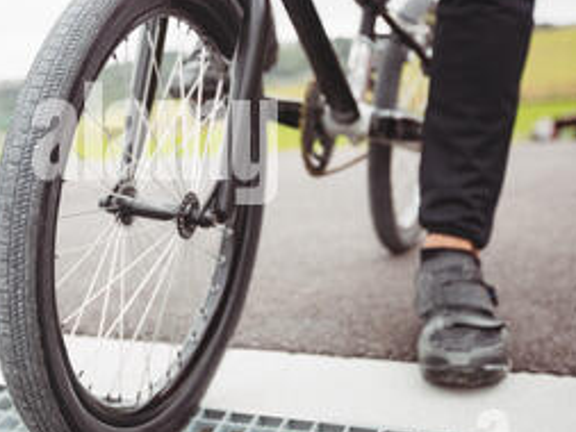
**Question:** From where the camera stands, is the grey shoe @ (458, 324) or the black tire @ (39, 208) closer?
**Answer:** the black tire

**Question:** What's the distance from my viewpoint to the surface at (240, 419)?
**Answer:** 4.1 feet

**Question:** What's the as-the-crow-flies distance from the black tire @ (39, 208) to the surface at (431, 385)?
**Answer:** 1.9 feet

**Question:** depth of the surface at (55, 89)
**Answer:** 3.1 feet

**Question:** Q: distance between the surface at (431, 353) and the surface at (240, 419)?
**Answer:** 0.8 feet

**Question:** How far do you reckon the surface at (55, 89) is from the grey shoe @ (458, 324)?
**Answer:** 2.0 feet

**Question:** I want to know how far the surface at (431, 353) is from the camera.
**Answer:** 4.1 feet

